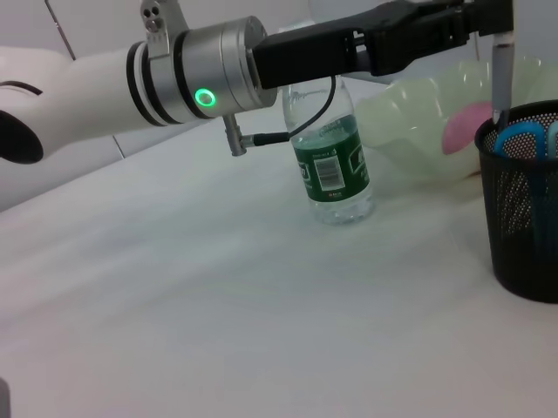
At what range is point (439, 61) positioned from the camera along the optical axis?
2.305 feet

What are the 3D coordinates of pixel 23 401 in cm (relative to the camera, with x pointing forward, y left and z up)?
(40.0, 19.6, -14.3)

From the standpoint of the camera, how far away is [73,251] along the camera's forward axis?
1.981 ft

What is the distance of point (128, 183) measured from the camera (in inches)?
29.40

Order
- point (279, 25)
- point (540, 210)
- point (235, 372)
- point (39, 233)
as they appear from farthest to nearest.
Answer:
point (279, 25)
point (39, 233)
point (235, 372)
point (540, 210)

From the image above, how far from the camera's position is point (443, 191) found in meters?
0.492

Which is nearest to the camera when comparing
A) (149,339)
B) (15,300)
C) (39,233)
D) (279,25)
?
(149,339)

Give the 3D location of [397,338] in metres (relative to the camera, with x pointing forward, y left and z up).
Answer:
(0.348, -0.074, -0.084)

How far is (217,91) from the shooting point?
35.3 cm

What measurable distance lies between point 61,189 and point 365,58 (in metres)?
0.623

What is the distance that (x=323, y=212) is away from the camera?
1.602 feet

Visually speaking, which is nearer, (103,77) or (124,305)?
(103,77)

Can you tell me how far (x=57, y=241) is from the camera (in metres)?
0.641

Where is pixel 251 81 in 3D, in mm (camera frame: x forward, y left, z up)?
(343, 22, 84)

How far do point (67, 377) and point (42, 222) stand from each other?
0.357 meters

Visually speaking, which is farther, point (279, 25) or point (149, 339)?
point (279, 25)

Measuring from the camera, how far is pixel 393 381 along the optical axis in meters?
0.318

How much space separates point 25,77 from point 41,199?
0.448 meters

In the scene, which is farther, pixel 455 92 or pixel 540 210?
pixel 455 92

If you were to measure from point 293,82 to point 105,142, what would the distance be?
1.890 feet

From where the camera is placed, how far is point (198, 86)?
353 millimetres

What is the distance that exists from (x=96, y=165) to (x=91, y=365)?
0.493m

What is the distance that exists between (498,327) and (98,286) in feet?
1.205
